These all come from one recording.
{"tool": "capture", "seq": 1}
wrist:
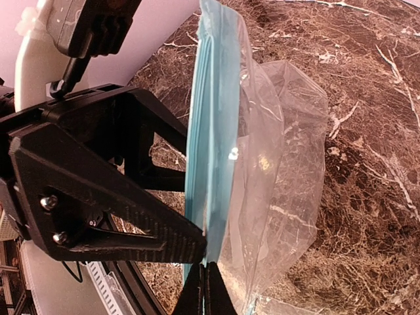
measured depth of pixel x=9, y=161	2.8 in
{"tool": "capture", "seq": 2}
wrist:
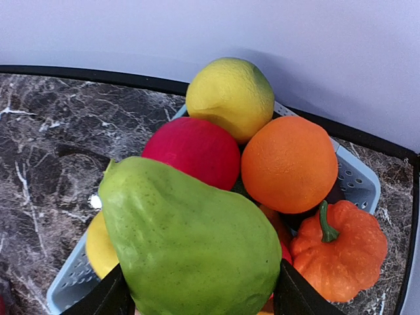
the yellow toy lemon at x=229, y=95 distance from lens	6.1 in
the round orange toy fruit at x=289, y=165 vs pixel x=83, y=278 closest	the round orange toy fruit at x=289, y=165
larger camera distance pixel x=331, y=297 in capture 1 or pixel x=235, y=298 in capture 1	pixel x=235, y=298 in capture 1
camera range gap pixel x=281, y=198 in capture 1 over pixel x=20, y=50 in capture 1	7.7 in
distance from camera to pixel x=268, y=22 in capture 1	15.0 in
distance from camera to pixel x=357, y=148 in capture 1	9.3 in
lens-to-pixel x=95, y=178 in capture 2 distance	10.8 in
